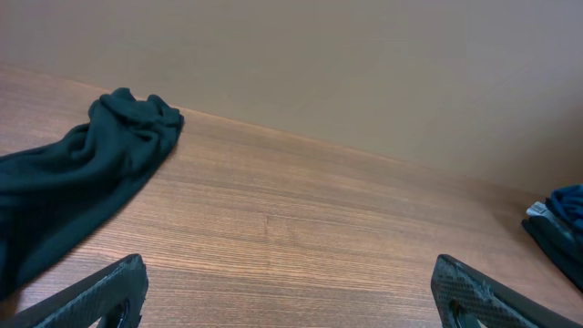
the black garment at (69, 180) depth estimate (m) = 0.27
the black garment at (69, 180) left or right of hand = left
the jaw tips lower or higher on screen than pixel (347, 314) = higher
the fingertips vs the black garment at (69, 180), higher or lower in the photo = lower
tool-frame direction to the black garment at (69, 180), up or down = down
